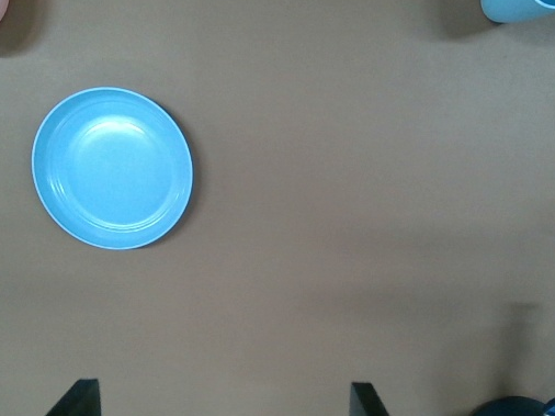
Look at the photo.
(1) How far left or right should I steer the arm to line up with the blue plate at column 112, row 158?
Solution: left 0.168 m
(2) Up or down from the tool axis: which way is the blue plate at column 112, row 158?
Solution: up
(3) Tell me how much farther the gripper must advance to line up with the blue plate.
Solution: approximately 0.387 m
